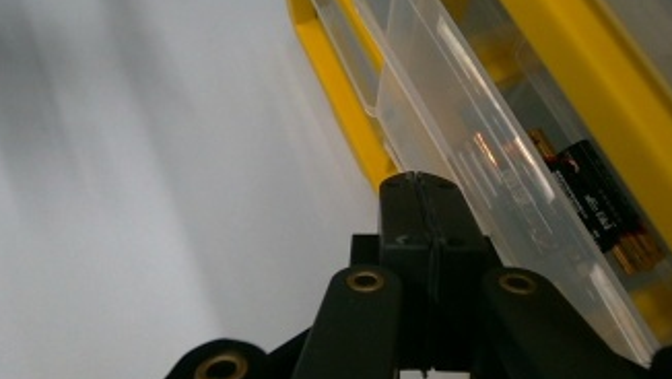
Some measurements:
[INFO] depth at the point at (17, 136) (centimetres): 31.3
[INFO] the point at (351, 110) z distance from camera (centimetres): 28.5
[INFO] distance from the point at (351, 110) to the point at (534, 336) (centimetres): 23.6
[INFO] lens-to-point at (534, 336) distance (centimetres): 6.1
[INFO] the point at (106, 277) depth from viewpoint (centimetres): 28.3
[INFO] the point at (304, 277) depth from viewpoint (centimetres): 27.8
